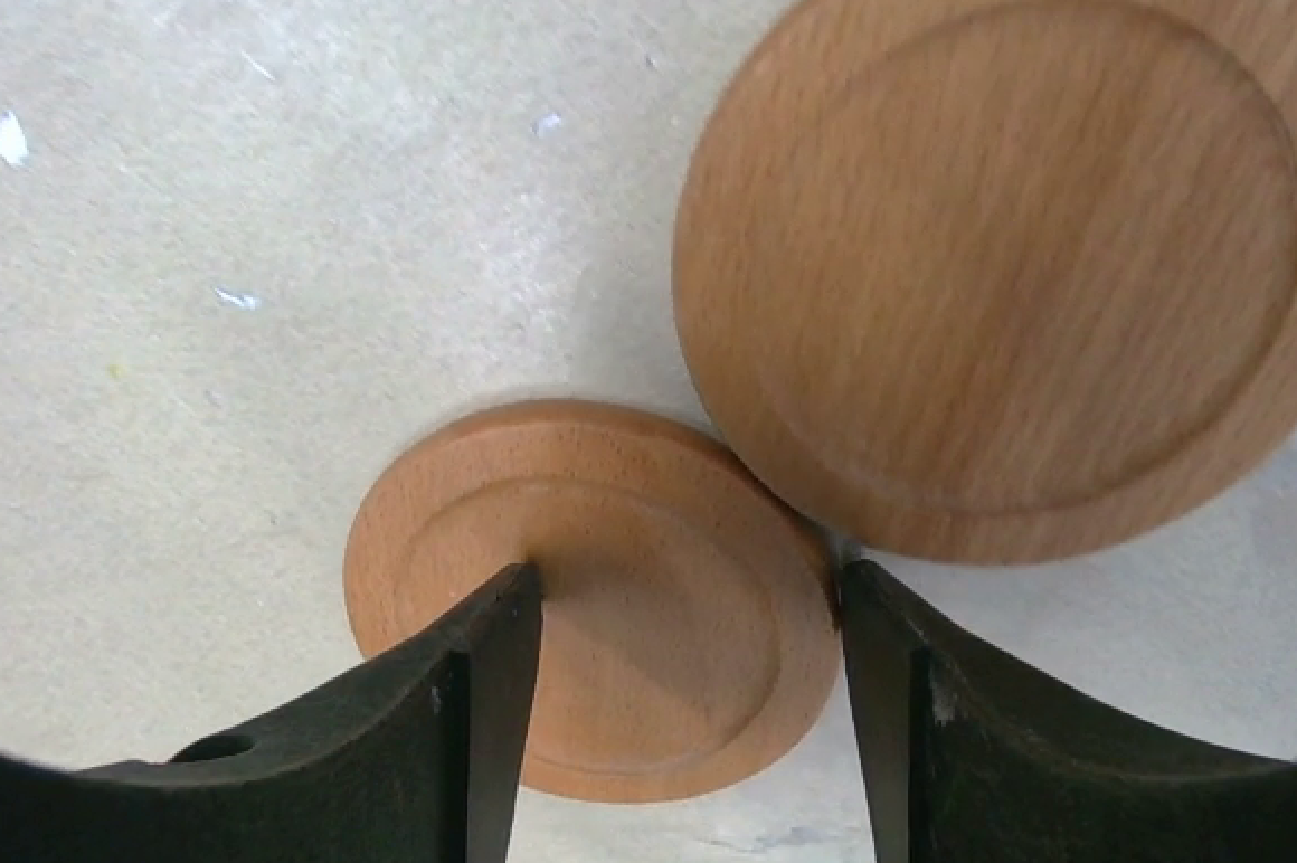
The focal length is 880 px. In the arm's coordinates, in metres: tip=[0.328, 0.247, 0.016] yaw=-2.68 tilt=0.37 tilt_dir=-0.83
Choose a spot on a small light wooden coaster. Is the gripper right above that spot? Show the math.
Small light wooden coaster: pixel (593, 629)
Where the gripper would land: (690, 576)
Error right in the image ≈ -0.018 m
Error up in the image ≈ -0.013 m
Image right, in the arm's axes = (cos(yaw), sin(yaw)) = (cos(-2.68), sin(-2.68)) = (-0.895, -0.445)
Image up, in the arm's axes = (-sin(yaw), cos(yaw)) = (0.445, -0.895)
Move = error right × image right + error up × image up = -0.018 × (-0.895, -0.445) + (-0.013) × (0.445, -0.895) = (0.010, 0.020) m
Goal = tip + move = (0.328, 0.247) + (0.010, 0.020) = (0.338, 0.267) m
Distance to move = √(0.010² + 0.020²) = 0.022 m
Lined up (within 0.02 m)? 0.022 ≥ 0.02, so no
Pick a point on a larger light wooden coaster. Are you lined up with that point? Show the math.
Larger light wooden coaster: pixel (1007, 238)
Where the gripper would land: (690, 576)
Error right in the image ≈ 0.041 m
Error up in the image ≈ 0.059 m
Image right, in the arm's axes = (cos(yaw), sin(yaw)) = (cos(-2.68), sin(-2.68)) = (-0.895, -0.445)
Image up, in the arm's axes = (-sin(yaw), cos(yaw)) = (0.445, -0.895)
Move = error right × image right + error up × image up = 0.041 × (-0.895, -0.445) + 0.059 × (0.445, -0.895) = (-0.010, -0.071) m
Goal = tip + move = (0.328, 0.247) + (-0.010, -0.071) = (0.318, 0.176) m
Distance to move = √((-0.010)² + (-0.071)²) = 0.072 m
Lined up (within 0.02 m)? 0.072 ≥ 0.02, so no
